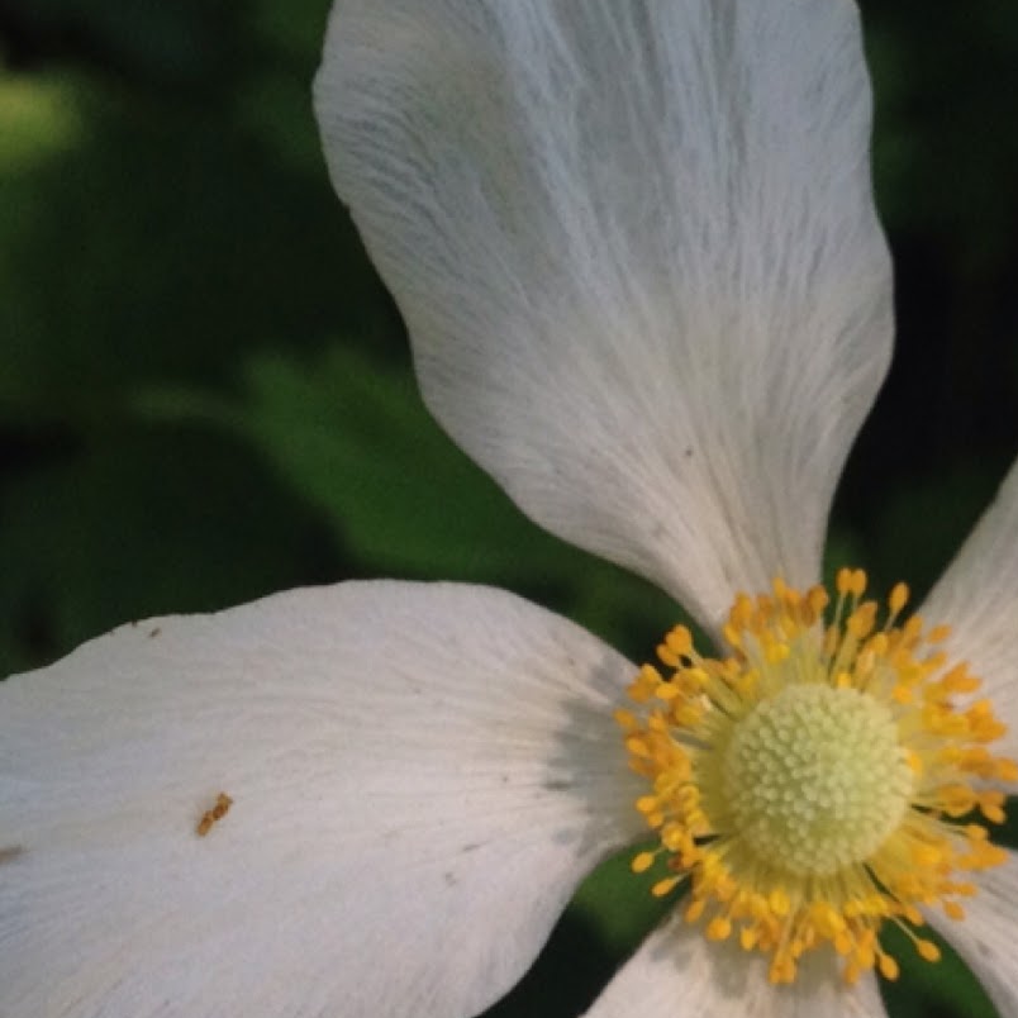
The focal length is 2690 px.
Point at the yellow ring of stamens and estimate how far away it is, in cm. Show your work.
Location: (818, 774)
Edge pixels: (723, 628), (933, 960)
Apparent size = √((933 - 723)² + (960 - 628)²) = 393 px
Physical size ≈ 1.6 cm
Distance = focal length · physical size / apparent size = 2690 · 1.6 / 393 = 11.0 cm
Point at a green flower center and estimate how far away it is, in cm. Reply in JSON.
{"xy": [816, 779], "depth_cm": 10.5}
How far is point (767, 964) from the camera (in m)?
0.106
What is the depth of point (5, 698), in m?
0.095
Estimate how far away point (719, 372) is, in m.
0.103
